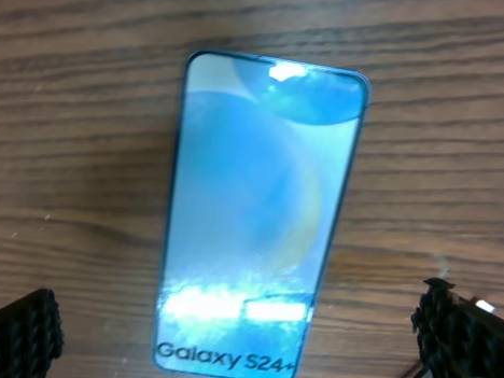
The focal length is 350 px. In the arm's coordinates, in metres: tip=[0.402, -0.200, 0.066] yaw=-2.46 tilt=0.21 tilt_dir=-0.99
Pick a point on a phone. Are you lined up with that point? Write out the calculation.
Phone: at (271, 115)
Spot straight below the gripper: (223, 224)
Gap right in the image ≈ 0.019 m
Gap up in the image ≈ 0.048 m
Image right, in the arm's axes = (cos(yaw), sin(yaw)) = (cos(-2.46), sin(-2.46)) = (-0.777, -0.630)
Image up, in the arm's axes = (-sin(yaw), cos(yaw)) = (0.630, -0.777)
Move = gap right × image right + gap up × image up = 0.019 × (-0.777, -0.630) + 0.048 × (0.630, -0.777) = (0.015, -0.049) m
New position = tip + move = (0.402, -0.200) + (0.015, -0.049) = (0.417, -0.249) m
Distance to move = √(0.015² + (-0.049)²) = 0.051 m
Lined up (within 0.02 m)? 0.051 ≥ 0.02, so no
